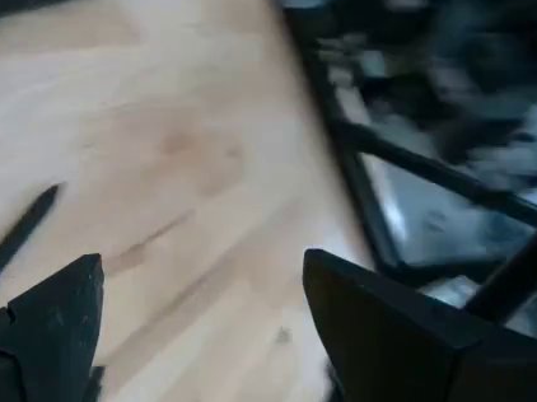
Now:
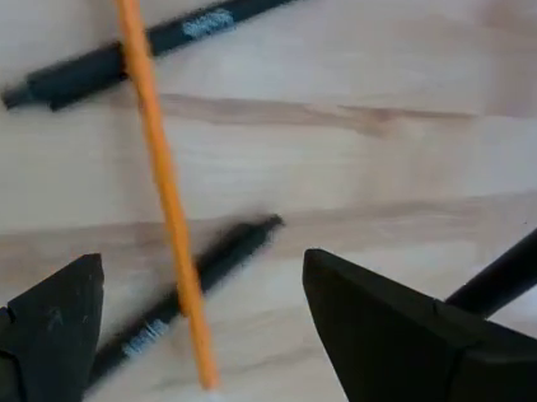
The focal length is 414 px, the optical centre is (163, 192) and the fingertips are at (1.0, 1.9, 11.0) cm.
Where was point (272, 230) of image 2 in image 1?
[100, 378]
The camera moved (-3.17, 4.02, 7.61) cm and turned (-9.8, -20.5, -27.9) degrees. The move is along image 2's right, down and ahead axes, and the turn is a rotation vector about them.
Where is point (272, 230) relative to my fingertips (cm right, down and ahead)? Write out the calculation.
In image 1: (100, 378)
Lens distortion: small
Corrected for the turn = (100, 378) rotated by (9.8, 20.5, 27.9) degrees = (185, 285)
Parallax in x = 185 - 272 = -87 px
Pixels from centre = 185 - 163 = 22 px
Depth = (focal length * move right - pixels from centre * move ahead) / parallax = (414 * (-3.17) - 22 * 7.61) / (-87) = (-1312.38 - 167.42) / (-87) = -1479.8 / (-87) = 17.0 cm
Right of the camera = (x - centre x) * depth / focal length = (272 - 163) * 17.0 / 414 = 4.5 cm
Down from the camera = (y - centre y) * depth / focal length = (230 - 192) * 17.0 / 414 = 1.6 cm
Offset = (right, down, depth) - fingertips = (4.5, 1.6, 17.0) - (1.0, 1.9, 11.0) = (3.5, -0.3, 6.0) cm
Between the fingers? no
